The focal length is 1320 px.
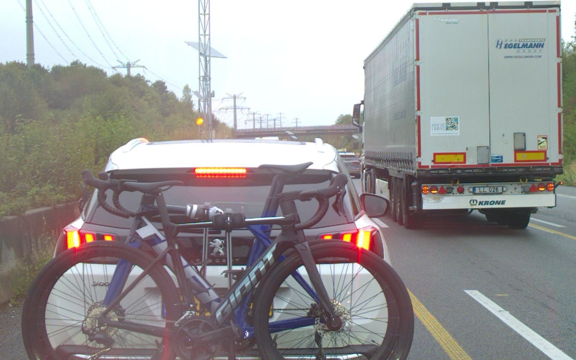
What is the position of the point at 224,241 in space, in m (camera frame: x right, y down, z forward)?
(-0.27, 0.26, 5.60)

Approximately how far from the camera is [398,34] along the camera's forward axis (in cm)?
2810

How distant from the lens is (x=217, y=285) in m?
6.18

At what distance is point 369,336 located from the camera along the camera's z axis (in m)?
6.24

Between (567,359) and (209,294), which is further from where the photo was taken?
(567,359)

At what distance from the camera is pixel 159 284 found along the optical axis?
242 inches

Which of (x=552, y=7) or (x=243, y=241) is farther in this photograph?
(x=552, y=7)

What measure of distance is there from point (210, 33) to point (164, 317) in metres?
59.6

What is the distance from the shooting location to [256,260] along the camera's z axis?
575 cm

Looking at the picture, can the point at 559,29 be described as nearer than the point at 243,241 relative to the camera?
No

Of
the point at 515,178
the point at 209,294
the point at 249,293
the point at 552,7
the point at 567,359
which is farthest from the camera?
the point at 515,178

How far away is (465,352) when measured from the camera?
10108 mm

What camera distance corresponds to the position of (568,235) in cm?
2403

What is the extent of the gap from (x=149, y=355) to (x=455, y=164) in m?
16.8

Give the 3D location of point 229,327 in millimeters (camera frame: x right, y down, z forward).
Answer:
(-249, 625, 5651)

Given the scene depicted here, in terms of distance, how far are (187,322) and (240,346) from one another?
1.02 feet

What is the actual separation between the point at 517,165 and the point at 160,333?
17.1 metres

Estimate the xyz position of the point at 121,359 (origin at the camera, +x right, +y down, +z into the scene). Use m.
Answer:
(-0.78, 0.83, 6.19)

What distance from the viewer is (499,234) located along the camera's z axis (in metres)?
24.2

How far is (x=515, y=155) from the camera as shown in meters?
22.6

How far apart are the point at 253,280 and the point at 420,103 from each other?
17.3m

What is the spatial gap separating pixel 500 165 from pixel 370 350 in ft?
55.2

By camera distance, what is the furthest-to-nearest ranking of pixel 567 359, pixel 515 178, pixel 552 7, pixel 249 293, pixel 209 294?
pixel 515 178
pixel 552 7
pixel 567 359
pixel 209 294
pixel 249 293
